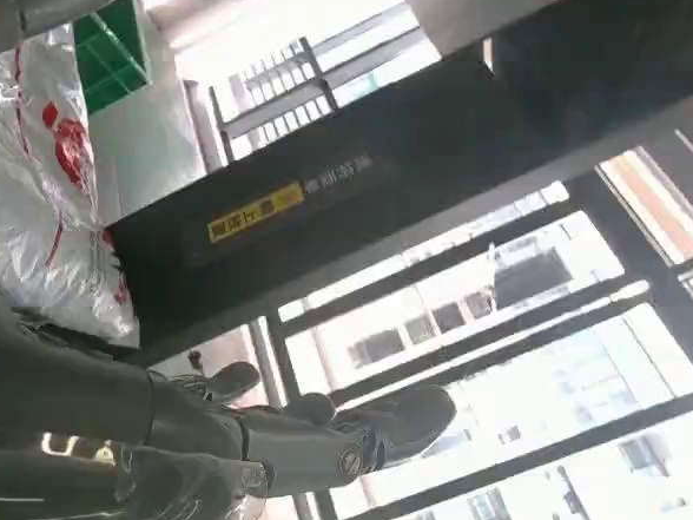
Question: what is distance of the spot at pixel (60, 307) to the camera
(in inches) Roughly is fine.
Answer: 13

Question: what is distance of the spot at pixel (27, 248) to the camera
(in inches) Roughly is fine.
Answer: 11

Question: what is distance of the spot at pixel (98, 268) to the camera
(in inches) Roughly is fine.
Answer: 14

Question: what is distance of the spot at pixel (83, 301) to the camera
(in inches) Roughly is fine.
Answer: 13

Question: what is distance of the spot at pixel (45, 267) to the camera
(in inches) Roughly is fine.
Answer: 12

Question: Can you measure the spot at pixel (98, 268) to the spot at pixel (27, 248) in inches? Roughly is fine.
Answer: 3

